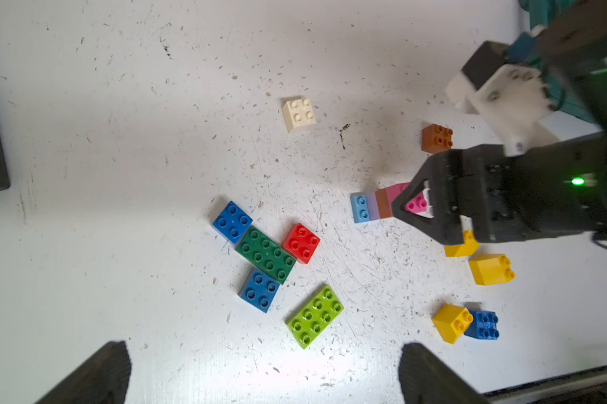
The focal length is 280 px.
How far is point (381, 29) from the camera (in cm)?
41.5
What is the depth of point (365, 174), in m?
0.365
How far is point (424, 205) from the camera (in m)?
0.285
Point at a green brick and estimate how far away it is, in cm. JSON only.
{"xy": [317, 315], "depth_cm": 31.0}
